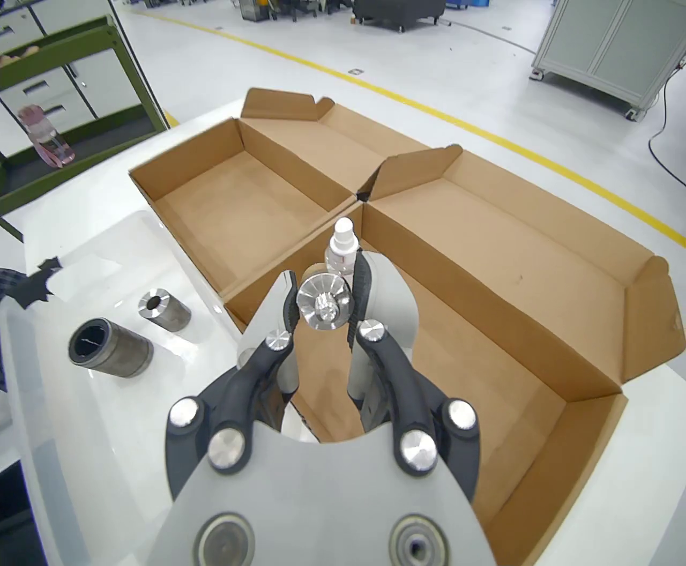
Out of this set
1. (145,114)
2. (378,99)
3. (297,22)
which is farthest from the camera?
(297,22)

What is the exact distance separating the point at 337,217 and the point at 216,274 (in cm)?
19.0

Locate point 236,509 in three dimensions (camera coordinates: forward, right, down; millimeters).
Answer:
(48, -19, 47)

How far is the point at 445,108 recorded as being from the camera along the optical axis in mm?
1706

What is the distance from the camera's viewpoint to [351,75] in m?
2.039

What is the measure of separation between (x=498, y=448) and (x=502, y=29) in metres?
4.128

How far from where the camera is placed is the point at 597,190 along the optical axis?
1.243 metres

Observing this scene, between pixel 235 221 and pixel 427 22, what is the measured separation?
3.934 metres

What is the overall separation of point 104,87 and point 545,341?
2.457 metres

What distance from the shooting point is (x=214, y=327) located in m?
0.327

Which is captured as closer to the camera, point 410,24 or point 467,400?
point 467,400

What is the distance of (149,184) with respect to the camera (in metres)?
0.431

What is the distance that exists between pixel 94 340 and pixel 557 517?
45.3cm

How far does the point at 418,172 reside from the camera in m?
0.375

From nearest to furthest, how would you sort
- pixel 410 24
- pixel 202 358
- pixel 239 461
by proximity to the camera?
pixel 239 461 < pixel 202 358 < pixel 410 24

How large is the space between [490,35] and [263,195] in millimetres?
3631

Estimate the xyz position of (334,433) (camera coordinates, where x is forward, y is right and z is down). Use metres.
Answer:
(0.251, 0.002, 0.160)

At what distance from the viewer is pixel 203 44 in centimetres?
270.1

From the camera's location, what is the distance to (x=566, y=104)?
1696 mm

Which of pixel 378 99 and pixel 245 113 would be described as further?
pixel 378 99

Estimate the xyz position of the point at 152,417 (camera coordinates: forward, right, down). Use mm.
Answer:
(276, -200, 161)

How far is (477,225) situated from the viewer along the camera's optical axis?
343 millimetres

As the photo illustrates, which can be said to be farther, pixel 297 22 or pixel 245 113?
pixel 297 22
